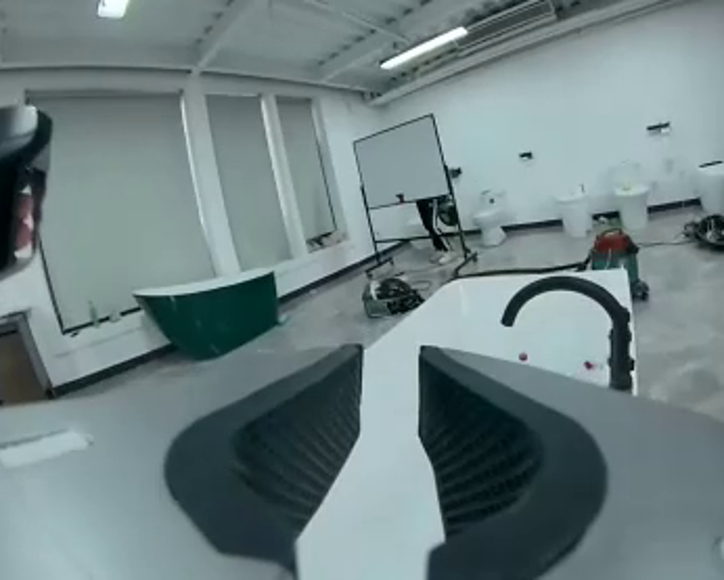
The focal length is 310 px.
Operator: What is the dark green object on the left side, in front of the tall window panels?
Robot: It is a freestanding bathtub with a dark green outside and a white rim.
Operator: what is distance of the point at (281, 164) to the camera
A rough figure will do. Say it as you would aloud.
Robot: Three hundred eighty-four centimetres
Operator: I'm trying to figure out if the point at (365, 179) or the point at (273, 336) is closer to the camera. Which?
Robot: The point at (273, 336)
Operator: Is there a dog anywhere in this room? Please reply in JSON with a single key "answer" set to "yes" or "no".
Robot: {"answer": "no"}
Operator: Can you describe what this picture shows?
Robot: A gripper's two dark ribbed fingers reach over a white tub with a curved black faucet, in a white-walled room with toilets along the wall, a green bathtub, a whiteboard on a stand with someone partly hidden behind it, and equipment on the floor.
